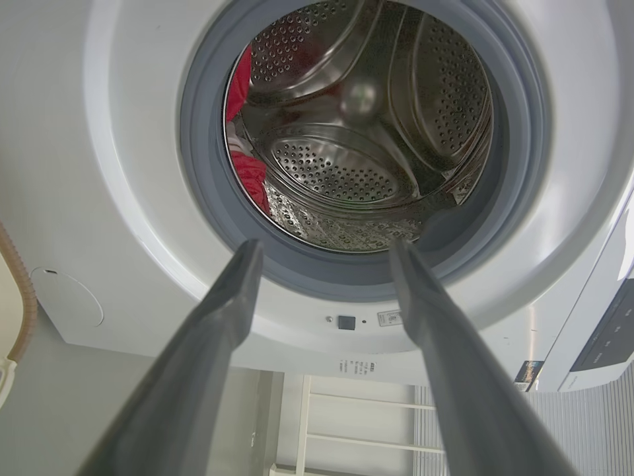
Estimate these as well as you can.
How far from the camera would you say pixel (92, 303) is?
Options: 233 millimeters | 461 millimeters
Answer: 461 millimeters
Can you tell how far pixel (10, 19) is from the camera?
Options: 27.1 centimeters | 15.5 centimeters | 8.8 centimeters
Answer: 27.1 centimeters
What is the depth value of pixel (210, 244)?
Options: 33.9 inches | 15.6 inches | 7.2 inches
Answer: 15.6 inches
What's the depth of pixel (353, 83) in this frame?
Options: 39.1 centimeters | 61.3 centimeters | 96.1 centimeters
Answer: 61.3 centimeters
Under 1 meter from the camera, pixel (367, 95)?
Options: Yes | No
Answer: Yes
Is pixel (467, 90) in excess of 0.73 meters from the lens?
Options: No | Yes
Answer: No
